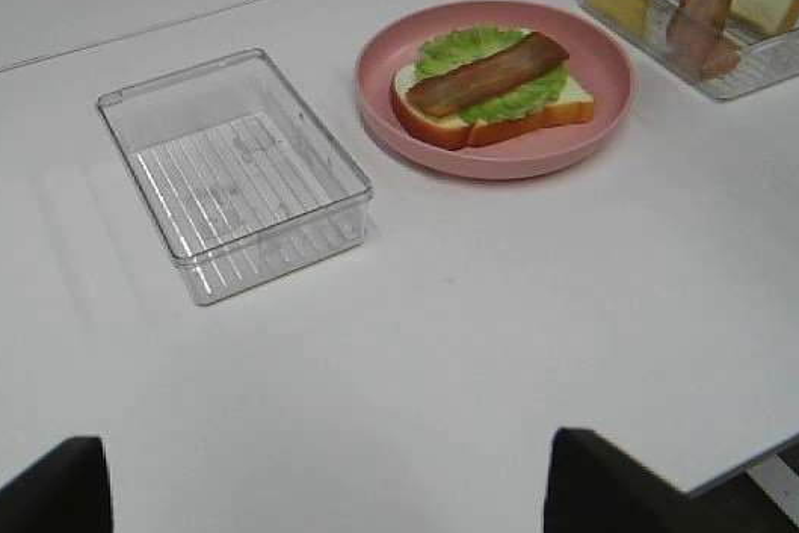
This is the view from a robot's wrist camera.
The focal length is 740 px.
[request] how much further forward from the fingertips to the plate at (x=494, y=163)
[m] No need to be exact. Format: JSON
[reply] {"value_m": 0.41}
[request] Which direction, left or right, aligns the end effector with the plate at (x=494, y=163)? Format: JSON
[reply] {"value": "right"}
